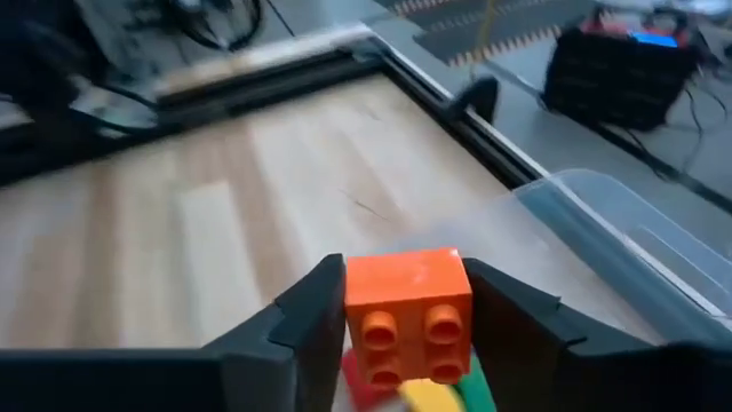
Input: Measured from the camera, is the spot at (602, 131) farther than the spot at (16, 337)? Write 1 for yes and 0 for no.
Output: 1
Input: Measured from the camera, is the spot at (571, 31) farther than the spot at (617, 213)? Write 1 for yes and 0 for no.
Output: 1
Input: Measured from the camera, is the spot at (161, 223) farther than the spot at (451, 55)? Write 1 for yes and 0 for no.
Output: 0
